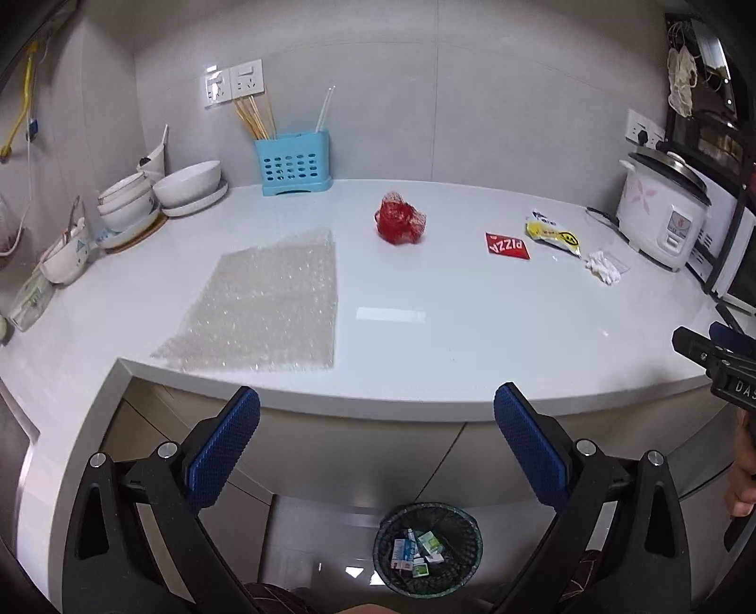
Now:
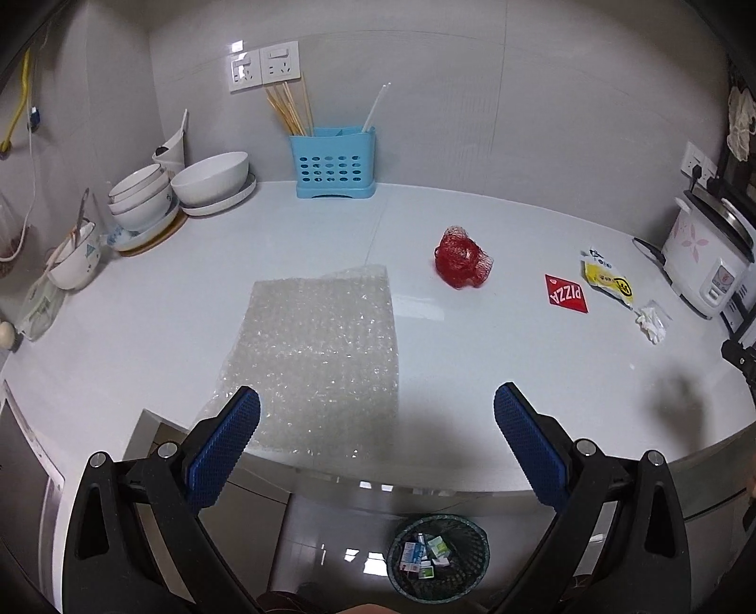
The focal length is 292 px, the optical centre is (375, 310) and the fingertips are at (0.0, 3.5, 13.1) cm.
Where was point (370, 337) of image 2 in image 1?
[313, 286]
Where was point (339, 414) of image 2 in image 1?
[281, 343]
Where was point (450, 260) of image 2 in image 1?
[386, 220]
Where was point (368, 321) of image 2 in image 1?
[313, 274]
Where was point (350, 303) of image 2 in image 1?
[298, 262]
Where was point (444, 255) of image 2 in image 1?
[382, 217]
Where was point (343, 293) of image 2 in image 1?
[294, 254]
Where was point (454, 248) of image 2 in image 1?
[390, 209]
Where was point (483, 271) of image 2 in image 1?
[418, 227]
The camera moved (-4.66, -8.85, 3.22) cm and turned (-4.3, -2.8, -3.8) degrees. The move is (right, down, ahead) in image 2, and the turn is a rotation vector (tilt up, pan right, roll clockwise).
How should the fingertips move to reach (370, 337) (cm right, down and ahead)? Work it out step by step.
In image 1: (313, 286)
Lens distortion: small
Without the rotation = (313, 286) rotated by (4.3, 2.8, 3.8) degrees = (330, 260)
Parallax in y = 260 - 337 = -77 px
Pixels from centre = 260 - 310 = -50 px
Depth = (focal length * move down - pixels from centre * move ahead) / parallax = (292 * (-8.85) - (-50) * 3.22) / (-77) = (-2584.2 - (-161)) / (-77) = -2423.2 / (-77) = 31.5 cm
Right of the camera = (x - centre x) * depth / focal length = (370 - 375) * 31.5 / 292 = -0.5 cm
Down from the camera = (y - centre y) * depth / focal length = (337 - 310) * 31.5 / 292 = 2.9 cm
From the fingertips = (right, down, depth) - fingertips = (-0.5, 2.9, 31.5) - (0.0, 3.5, 13.1) = (-0.5, -0.6, 18.4) cm
Would the fingertips close on that exact spot? no
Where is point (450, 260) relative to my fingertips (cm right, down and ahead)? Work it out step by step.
In image 1: (386, 220)
Lens distortion: small
Without the rotation = (386, 220) rotated by (4.3, 2.8, 3.8) degrees = (408, 196)
Parallax in y = 196 - 260 = -64 px
Pixels from centre = 196 - 310 = -114 px
Depth = (focal length * move down - pixels from centre * move ahead) / parallax = (292 * (-8.85) - (-114) * 3.22) / (-64) = (-2584.2 - (-367.08)) / (-64) = -2217.12 / (-64) = 34.6 cm
Right of the camera ~ 9.1 cm
Down from the camera ~ -6.2 cm
From the fingertips = (right, down, depth) - fingertips = (9.1, -6.2, 34.6) - (0.0, 3.5, 13.1) = (9.1, -9.7, 21.5) cm
Would the fingertips close on that exact spot? no
